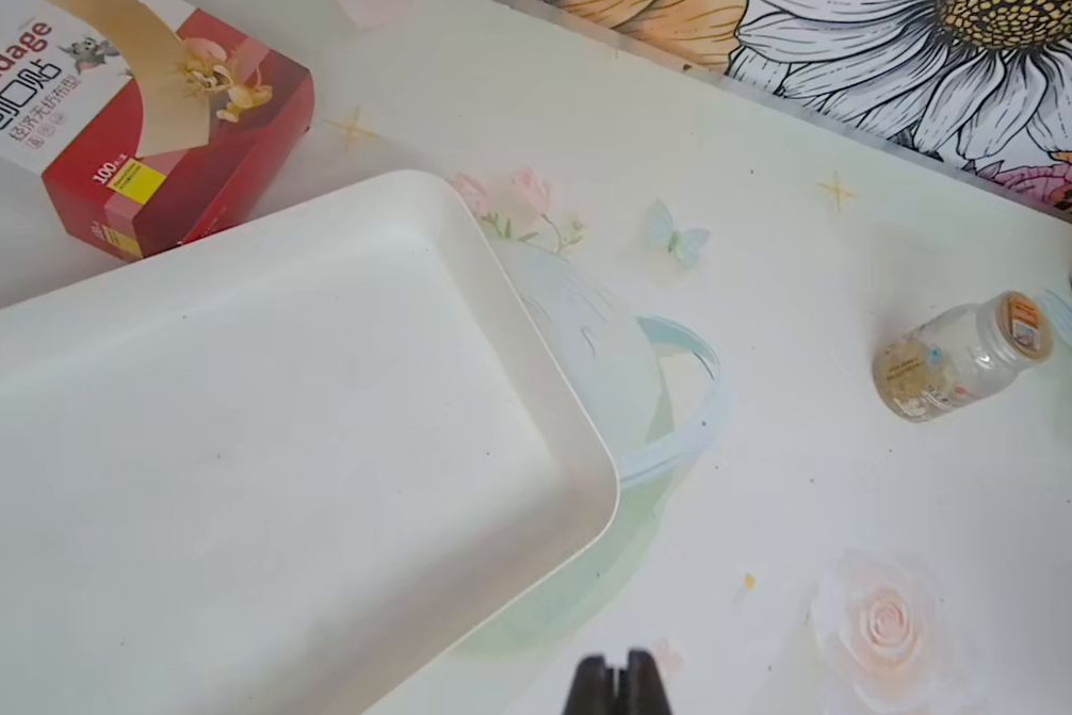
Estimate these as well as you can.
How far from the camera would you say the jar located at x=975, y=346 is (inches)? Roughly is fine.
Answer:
16 in.
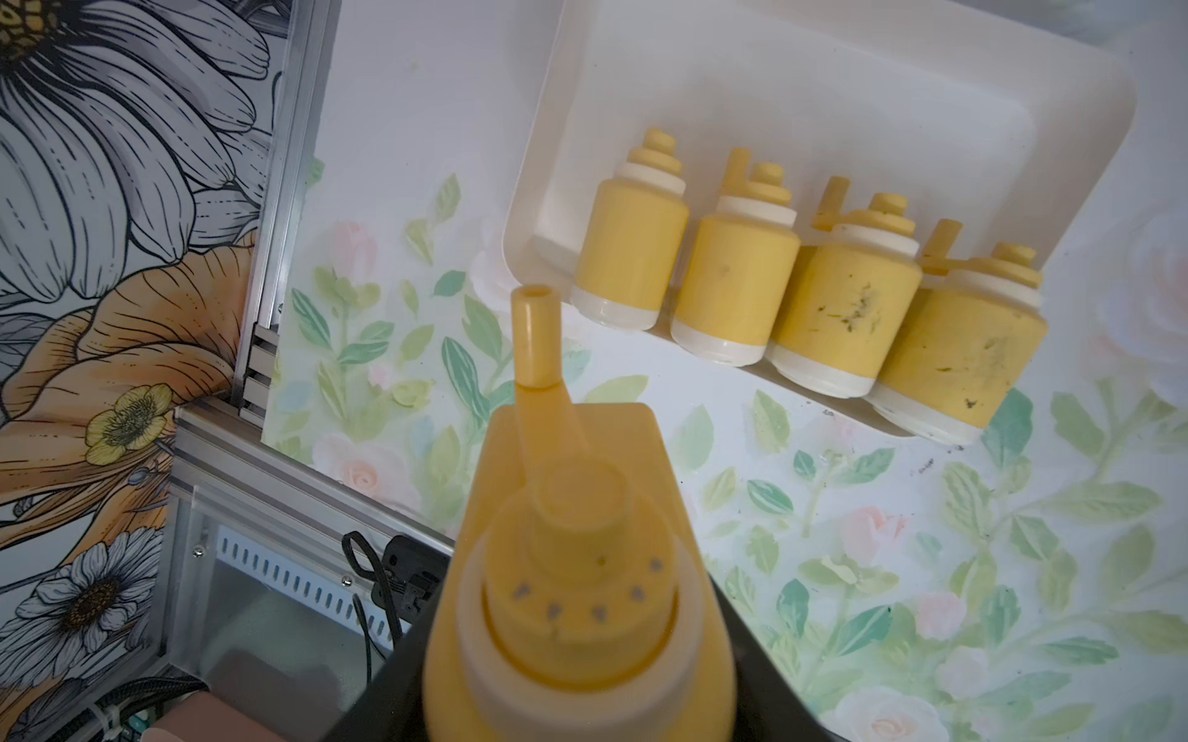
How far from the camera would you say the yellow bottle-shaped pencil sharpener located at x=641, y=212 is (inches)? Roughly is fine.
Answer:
7 in.
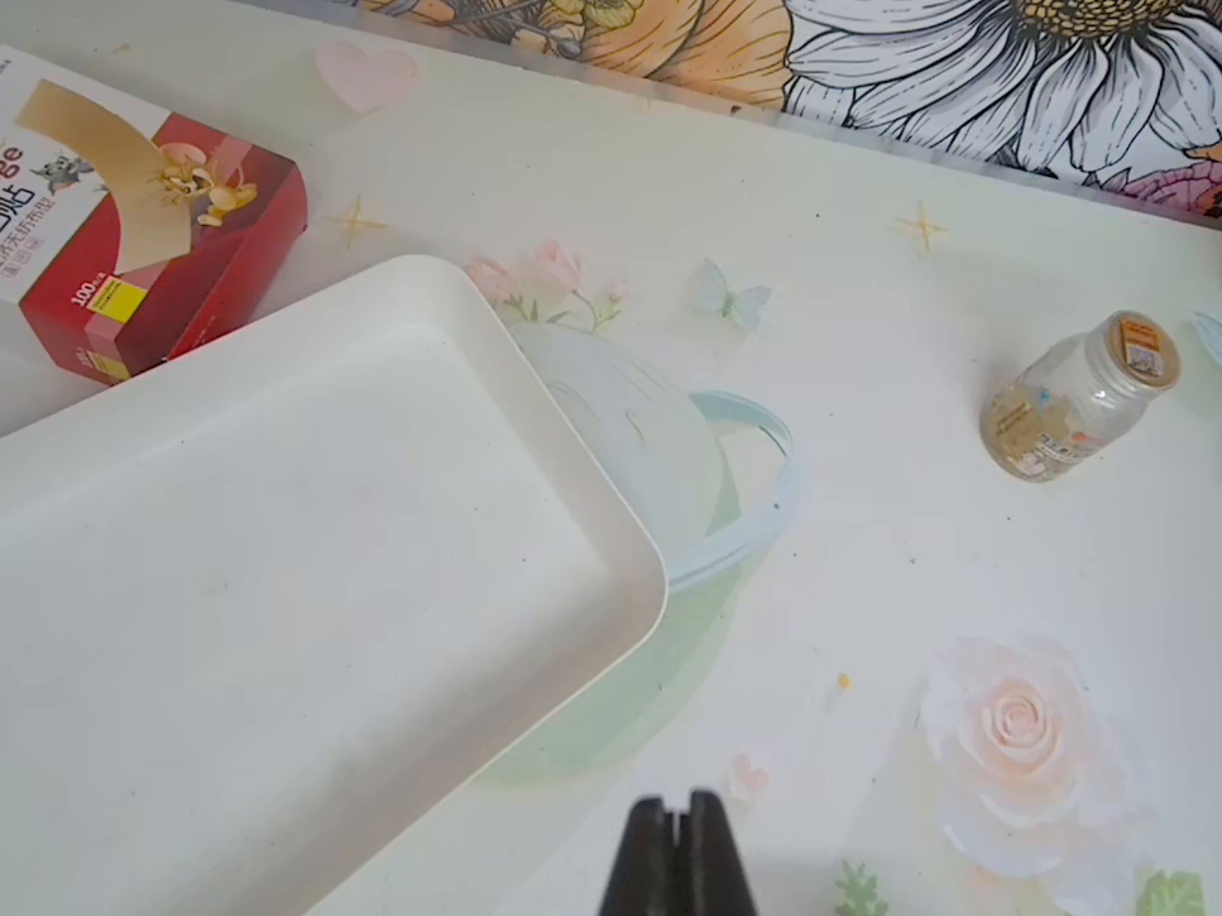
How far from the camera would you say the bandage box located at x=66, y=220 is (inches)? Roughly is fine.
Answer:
13 in.
